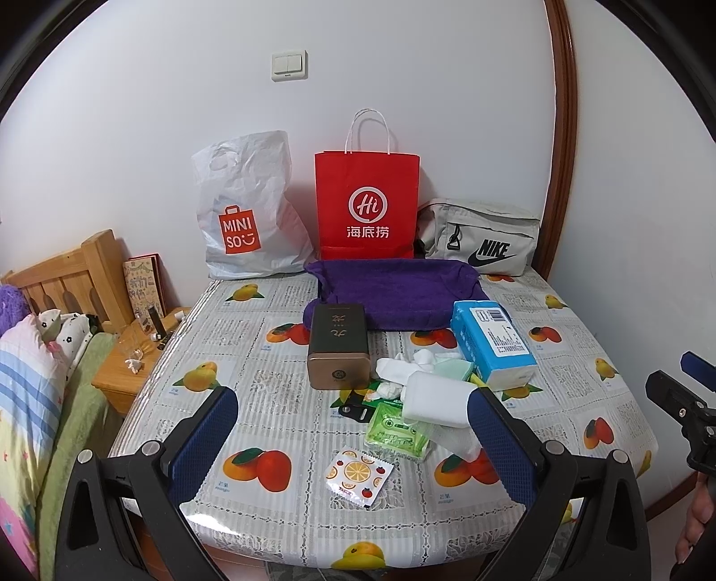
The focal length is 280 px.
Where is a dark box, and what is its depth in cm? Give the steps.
Pixel: (339, 344)
Endpoints: (308, 348), (368, 348)
Apparent span = 368 − 308 = 60 px
Real span ≈ 7.8 cm
Distance from the camera = focal length × real span ÷ apparent span = 280 × 7.8 ÷ 60 = 36.4 cm
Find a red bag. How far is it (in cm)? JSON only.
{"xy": [368, 206], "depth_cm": 57.9}
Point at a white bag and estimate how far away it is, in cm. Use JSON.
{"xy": [251, 210], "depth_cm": 49.1}
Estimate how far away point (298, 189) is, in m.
0.661
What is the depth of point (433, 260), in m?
0.629
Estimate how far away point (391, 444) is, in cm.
27.9
